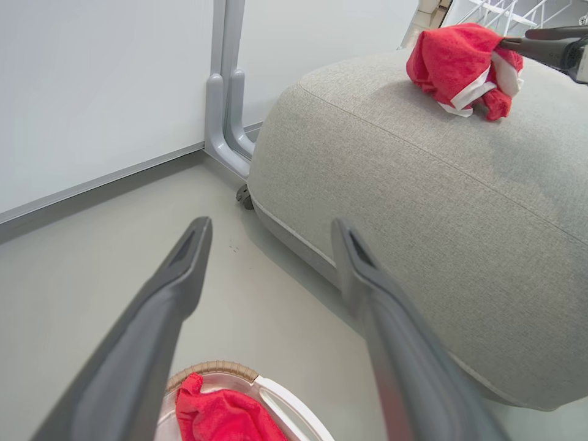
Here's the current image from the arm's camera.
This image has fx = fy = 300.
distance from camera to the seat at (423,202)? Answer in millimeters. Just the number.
364
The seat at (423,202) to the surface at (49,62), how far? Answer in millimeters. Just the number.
528
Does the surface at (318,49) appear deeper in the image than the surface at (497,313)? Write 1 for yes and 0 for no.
1
